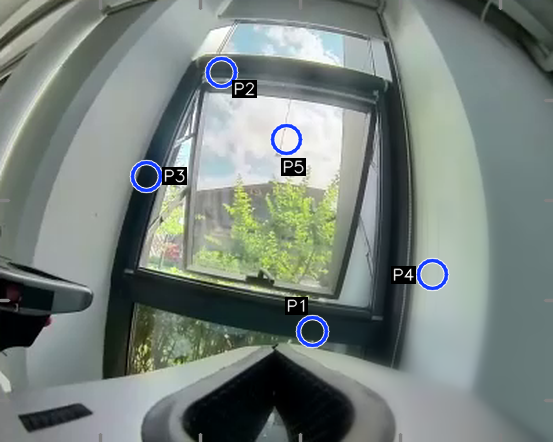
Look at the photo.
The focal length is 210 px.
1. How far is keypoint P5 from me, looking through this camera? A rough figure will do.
81 cm
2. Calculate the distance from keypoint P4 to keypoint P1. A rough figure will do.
31 cm
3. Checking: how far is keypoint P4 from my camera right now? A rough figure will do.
40 cm
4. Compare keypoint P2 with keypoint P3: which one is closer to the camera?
Keypoint P3
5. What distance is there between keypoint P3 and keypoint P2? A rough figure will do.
49 cm
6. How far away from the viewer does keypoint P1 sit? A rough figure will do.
48 cm
